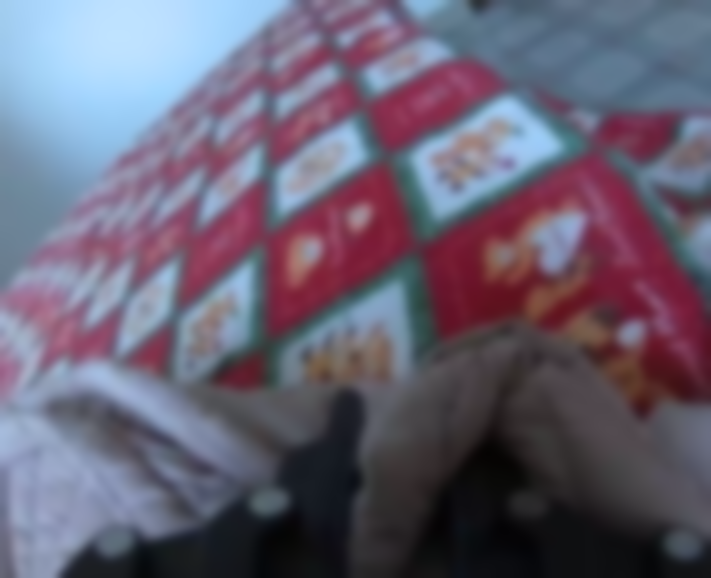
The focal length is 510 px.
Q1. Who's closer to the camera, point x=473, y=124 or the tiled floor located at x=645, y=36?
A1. point x=473, y=124

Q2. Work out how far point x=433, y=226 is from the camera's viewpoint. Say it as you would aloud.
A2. twenty-three centimetres

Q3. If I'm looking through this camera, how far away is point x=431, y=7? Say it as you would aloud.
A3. one hundred eighty-four centimetres

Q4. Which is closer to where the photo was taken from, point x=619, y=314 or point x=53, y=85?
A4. point x=619, y=314

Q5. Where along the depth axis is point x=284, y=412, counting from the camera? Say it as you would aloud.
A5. fifteen centimetres

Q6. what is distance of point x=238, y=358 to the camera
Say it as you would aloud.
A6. twenty-six centimetres

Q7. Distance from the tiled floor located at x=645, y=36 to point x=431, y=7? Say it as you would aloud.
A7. ninety-seven centimetres

